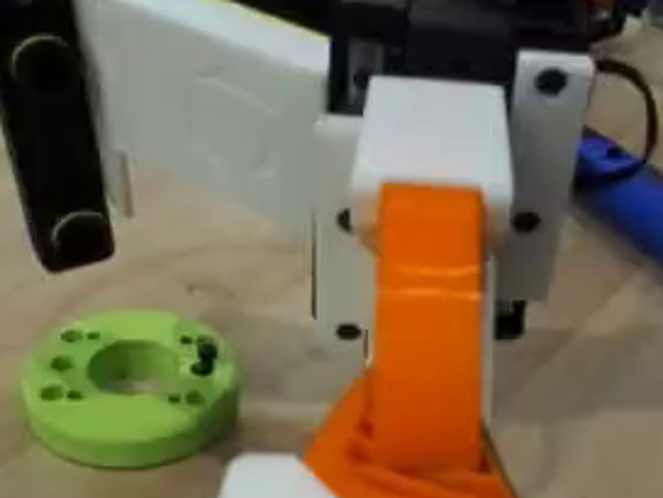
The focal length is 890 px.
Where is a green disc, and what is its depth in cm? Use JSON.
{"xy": [132, 372], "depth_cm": 40.1}
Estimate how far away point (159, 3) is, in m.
0.260
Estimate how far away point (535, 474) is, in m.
0.399
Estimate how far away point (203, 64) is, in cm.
26.0
